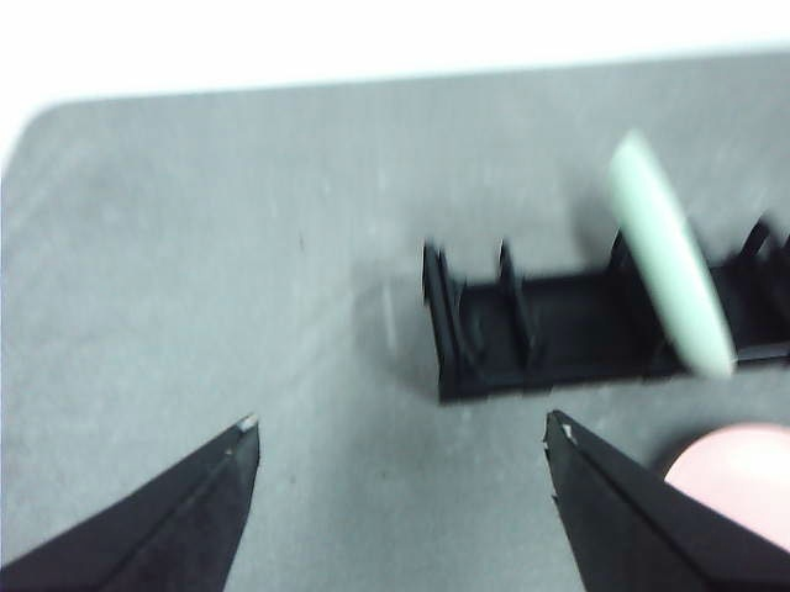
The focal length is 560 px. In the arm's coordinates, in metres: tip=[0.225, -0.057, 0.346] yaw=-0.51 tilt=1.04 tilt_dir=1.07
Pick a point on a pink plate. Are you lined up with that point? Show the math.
Pink plate: at (735, 474)
Where the gripper would land if it went straight down: below the picture
Gap right in the picture: about 0.250 m
Gap up in the picture: about 0.114 m
Picture right, in the arm's axes = (cos(yaw), sin(yaw)) = (cos(-0.51), sin(-0.51)) = (0.873, -0.488)
Picture up, in the arm's axes = (-sin(yaw), cos(yaw)) = (0.488, 0.873)
Move = gap right * picture right + gap up * picture up = 0.250 * (0.873, -0.488) + 0.114 * (0.488, 0.873) = (0.274, -0.022) m
Goal = tip + move = (0.225, -0.057) + (0.274, -0.022) = (0.499, -0.079) m
Length of the move = sqrt(0.274^2 + (-0.022)^2) = 0.275 m
Lined up (within 0.02 m)? 0.275 >= 0.02, so no
